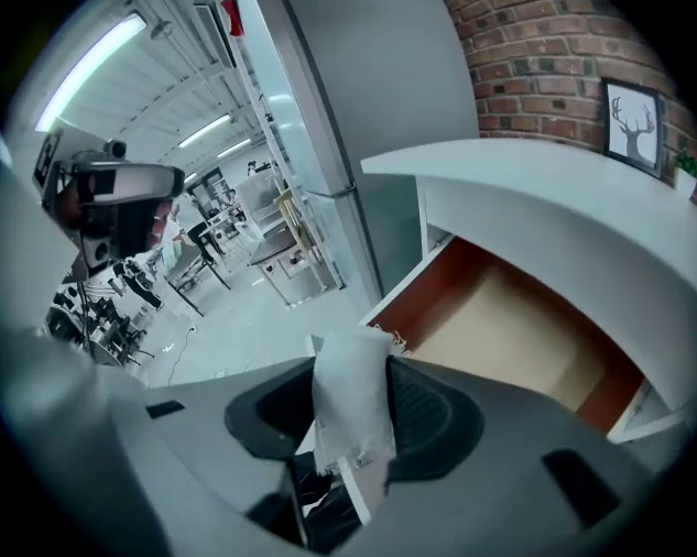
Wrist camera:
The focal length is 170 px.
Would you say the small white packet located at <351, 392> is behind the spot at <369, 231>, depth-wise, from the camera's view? no
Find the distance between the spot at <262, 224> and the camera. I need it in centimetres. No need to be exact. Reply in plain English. The depth is 131 cm.
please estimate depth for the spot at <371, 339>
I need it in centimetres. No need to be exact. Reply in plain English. Its depth is about 10 cm.
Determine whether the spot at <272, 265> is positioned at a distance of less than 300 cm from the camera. yes
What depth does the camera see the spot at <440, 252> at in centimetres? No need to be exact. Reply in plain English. I'd say 22 cm.
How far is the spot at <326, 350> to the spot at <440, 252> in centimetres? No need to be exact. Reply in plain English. Around 20 cm.
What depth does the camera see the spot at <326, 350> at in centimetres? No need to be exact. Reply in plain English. It's roughly 10 cm from the lens.
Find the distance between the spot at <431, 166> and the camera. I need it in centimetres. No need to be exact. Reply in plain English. The depth is 9 cm.
